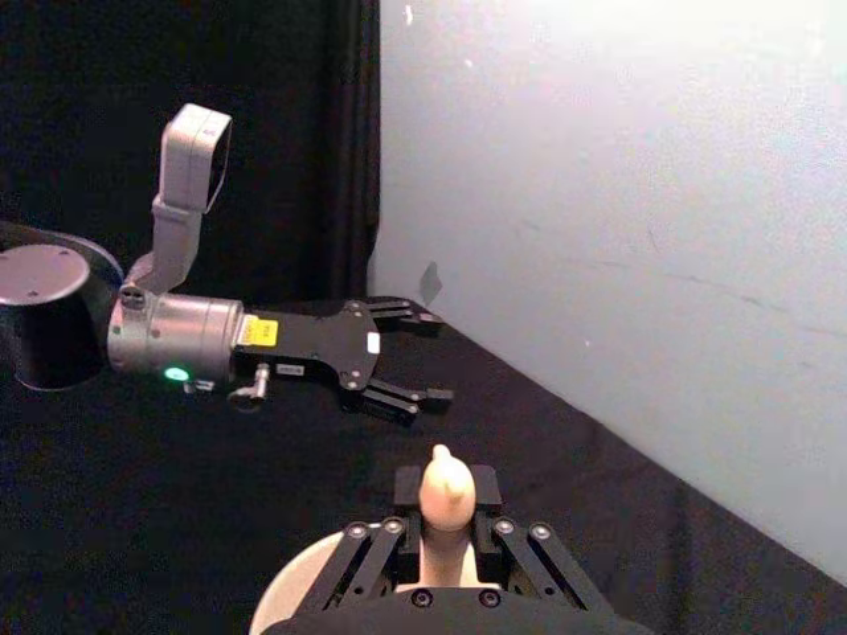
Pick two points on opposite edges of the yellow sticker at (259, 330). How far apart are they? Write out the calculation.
Real size ≈ 2.3 cm
Edges: (241, 329), (276, 332)
Size in pixels = √((276 − 241)² + (332 − 329)²) = 35 px
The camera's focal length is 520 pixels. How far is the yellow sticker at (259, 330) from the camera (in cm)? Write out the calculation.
Distance from the camera = focal length × real size ÷ size in pixels = 520 × 2.3 ÷ 35 = 34.2 cm
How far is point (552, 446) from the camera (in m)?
0.50
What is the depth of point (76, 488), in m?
0.39
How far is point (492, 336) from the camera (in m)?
0.71
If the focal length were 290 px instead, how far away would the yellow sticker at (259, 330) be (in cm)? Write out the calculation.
Distance from the camera = focal length × real size ÷ size in pixels = 290 × 2.3 ÷ 35 = 19.1 cm
